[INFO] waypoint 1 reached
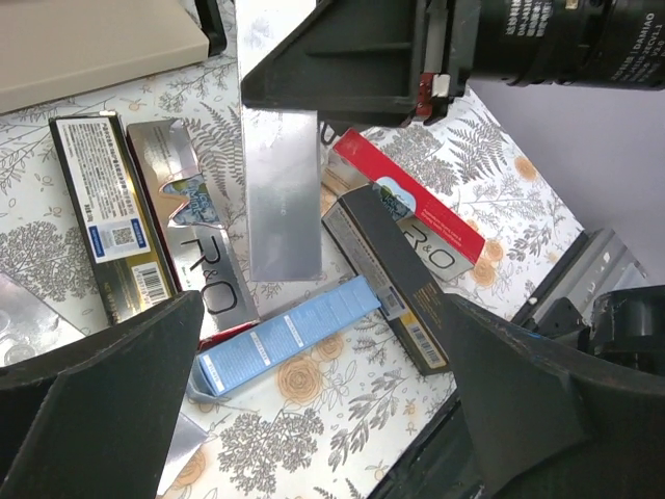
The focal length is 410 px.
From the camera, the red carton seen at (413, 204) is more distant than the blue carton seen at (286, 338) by 9.3cm.
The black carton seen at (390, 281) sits 36.7cm from the camera.
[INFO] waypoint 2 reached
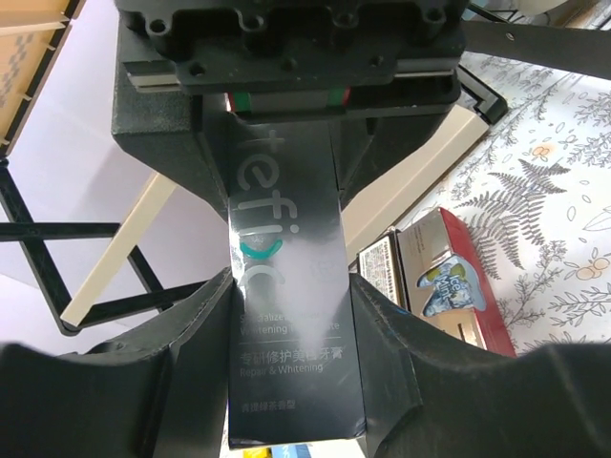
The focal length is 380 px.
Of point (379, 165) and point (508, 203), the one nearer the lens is point (379, 165).
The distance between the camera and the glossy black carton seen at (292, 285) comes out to 12.6cm.
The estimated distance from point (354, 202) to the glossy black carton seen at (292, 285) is 34.4cm.
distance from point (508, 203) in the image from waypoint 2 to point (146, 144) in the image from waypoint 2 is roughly 30.2cm
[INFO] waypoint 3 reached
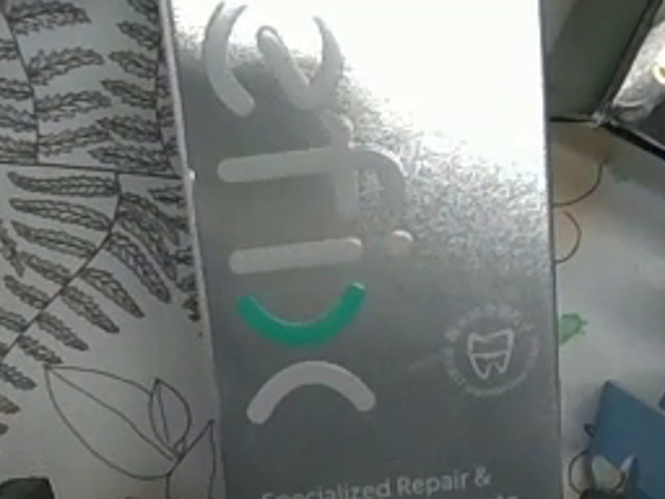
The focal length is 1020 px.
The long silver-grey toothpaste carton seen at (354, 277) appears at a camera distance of 12.3cm.
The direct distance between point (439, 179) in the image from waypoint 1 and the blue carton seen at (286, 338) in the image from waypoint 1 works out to 30.7cm.
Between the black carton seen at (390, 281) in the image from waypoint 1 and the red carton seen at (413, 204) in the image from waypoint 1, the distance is 8.7cm.
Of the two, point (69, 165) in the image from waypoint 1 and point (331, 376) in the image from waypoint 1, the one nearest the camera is point (69, 165) in the image from waypoint 1.
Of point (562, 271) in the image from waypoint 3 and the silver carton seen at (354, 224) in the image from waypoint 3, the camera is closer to the silver carton seen at (354, 224) in the image from waypoint 3.
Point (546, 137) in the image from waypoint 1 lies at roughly 60.4cm from the camera.
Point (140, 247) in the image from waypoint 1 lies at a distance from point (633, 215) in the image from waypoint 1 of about 64.1cm.
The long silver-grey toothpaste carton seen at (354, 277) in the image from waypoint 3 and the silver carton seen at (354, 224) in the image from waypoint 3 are 0.6cm apart.
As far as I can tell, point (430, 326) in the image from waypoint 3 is 12.4cm from the camera.
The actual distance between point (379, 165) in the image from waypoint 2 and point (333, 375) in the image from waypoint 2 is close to 7.0cm.
